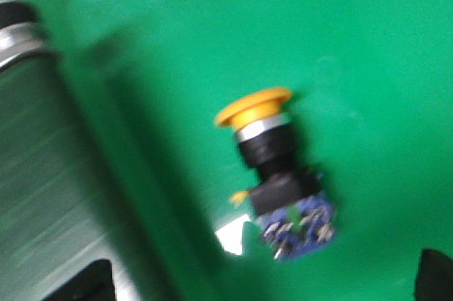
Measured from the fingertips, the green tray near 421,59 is 171 mm away.
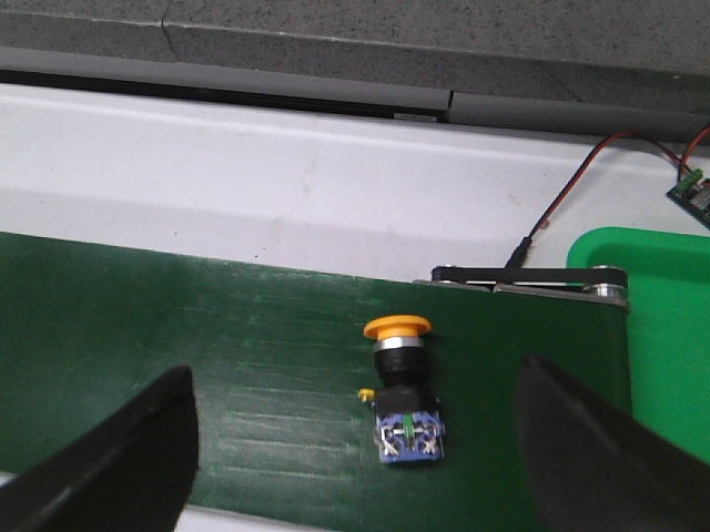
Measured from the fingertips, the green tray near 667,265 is 352 mm away.
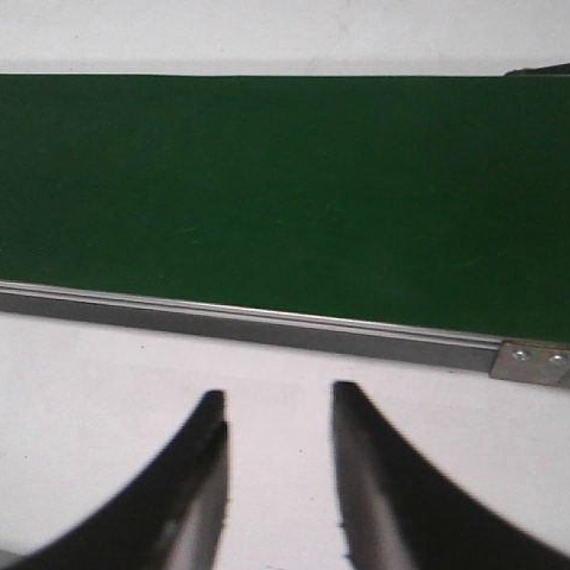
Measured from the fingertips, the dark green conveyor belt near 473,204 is 214 mm away.
